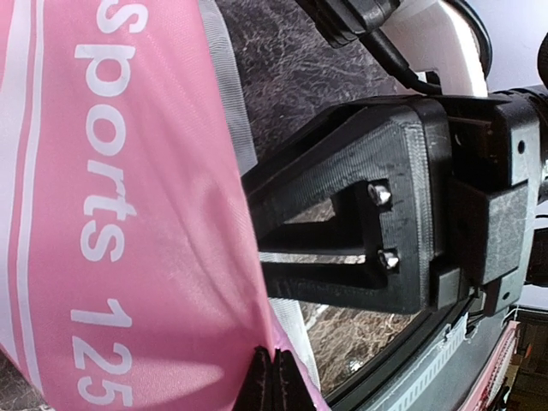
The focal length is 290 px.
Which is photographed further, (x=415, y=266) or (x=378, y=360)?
(x=378, y=360)

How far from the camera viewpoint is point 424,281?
79 millimetres

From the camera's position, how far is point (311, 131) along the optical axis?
0.107 meters

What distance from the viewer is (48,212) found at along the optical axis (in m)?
0.090

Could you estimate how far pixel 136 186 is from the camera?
0.323 feet

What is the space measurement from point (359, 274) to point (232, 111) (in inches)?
4.14

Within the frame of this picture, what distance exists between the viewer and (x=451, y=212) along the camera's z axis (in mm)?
71

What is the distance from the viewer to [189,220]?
0.099 metres

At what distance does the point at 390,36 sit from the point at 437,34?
0.066 ft

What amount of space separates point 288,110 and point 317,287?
0.116 metres

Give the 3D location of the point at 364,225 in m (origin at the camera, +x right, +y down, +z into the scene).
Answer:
(0.030, 0.006, 0.086)

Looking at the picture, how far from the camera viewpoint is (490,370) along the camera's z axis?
1.510 ft

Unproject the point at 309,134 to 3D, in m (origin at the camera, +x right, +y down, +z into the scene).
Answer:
(0.016, -0.027, 0.106)

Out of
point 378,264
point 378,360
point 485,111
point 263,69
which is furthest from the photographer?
point 378,360

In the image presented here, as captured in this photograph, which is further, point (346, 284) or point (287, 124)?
point (287, 124)

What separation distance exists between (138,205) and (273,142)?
0.090 metres

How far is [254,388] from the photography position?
0.068 meters

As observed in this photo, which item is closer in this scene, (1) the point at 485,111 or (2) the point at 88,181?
(1) the point at 485,111

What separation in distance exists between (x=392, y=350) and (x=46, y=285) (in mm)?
271

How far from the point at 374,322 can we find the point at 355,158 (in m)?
0.191

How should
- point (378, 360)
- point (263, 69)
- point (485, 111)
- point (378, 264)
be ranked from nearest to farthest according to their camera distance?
point (485, 111) < point (378, 264) < point (263, 69) < point (378, 360)

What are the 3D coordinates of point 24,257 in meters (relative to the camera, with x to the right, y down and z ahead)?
(-0.095, 0.020, 0.087)

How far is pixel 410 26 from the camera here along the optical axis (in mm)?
78
